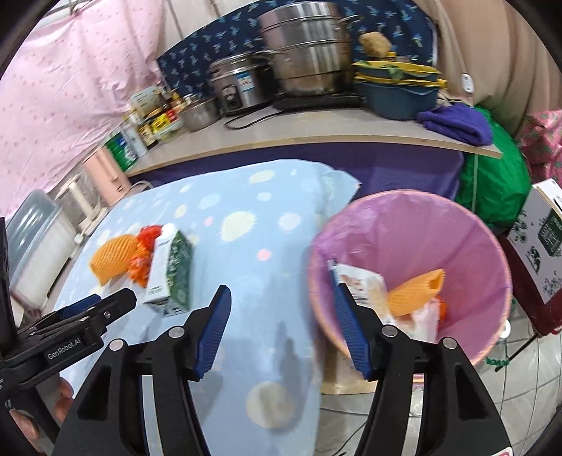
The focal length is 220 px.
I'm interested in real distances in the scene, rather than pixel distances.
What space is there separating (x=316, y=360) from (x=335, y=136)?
0.414m

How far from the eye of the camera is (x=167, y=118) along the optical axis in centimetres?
91.1

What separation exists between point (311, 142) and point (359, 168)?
6.99 inches

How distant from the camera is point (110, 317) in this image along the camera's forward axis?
114 mm

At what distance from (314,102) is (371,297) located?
0.567 meters

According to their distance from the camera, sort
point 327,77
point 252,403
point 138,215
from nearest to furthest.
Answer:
point 252,403 → point 138,215 → point 327,77

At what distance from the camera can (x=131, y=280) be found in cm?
31.3

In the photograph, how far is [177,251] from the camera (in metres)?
0.274

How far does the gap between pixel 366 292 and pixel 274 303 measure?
0.112 metres

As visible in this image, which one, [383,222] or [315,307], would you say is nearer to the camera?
[315,307]

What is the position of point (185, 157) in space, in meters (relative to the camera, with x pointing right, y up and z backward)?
(-0.296, 0.239, -0.591)

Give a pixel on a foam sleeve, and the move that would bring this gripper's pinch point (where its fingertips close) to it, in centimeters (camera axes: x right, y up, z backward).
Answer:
[416,293], offset (17.0, -3.7, -10.5)

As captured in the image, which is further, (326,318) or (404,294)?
(404,294)

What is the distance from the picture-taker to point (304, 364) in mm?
187

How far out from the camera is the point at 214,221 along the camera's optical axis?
0.359 metres

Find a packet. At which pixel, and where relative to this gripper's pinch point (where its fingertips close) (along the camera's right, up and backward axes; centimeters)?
(361, 284), offset (9.7, -2.4, -12.2)

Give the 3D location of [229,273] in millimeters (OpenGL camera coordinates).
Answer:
(-70, -50, -277)

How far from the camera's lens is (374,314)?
8.5 cm

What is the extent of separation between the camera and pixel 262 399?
0.166m

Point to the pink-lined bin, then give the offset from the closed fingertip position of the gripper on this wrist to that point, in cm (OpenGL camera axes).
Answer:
(456, 224), offset (24.0, 5.2, -10.1)
